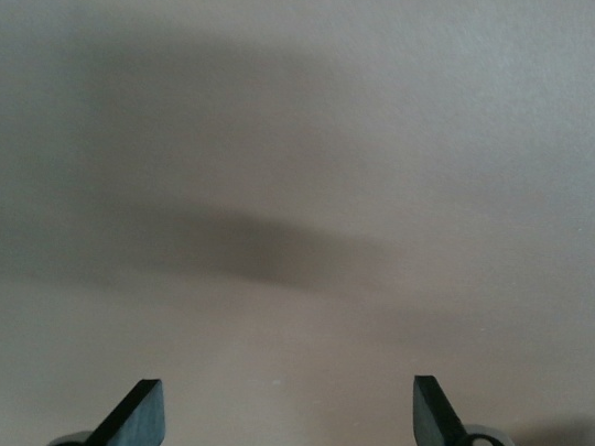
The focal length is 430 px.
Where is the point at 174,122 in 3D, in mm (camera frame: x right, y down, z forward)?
(-61, -50, 215)

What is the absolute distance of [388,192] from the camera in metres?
0.224

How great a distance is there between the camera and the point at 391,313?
0.825 ft

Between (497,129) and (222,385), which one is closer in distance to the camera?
(497,129)

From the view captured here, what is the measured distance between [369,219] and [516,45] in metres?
0.110

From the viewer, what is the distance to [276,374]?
0.270 metres

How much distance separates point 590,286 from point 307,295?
0.545ft

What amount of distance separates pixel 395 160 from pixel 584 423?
0.232 m

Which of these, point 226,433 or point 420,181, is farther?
point 226,433

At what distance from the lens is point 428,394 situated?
0.131 metres

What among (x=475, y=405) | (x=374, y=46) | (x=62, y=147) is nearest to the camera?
(x=374, y=46)

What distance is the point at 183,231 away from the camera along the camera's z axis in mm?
236

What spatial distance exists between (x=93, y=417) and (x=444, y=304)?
0.787 feet

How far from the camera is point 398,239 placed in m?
0.234

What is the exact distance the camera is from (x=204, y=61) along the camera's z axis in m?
0.204

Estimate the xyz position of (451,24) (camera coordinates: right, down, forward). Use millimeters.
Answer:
(71, -92, 194)

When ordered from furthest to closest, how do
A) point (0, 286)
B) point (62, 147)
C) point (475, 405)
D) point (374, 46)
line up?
point (475, 405) > point (0, 286) > point (62, 147) > point (374, 46)

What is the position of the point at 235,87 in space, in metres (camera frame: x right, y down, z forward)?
(-0.030, -0.065, 0.208)

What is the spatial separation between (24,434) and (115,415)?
0.753 feet

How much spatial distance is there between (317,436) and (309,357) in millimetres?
67

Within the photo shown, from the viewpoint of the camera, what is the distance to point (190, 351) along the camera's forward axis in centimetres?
26.5

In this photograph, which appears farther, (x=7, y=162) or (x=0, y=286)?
(x=0, y=286)

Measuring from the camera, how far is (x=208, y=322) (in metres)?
0.257
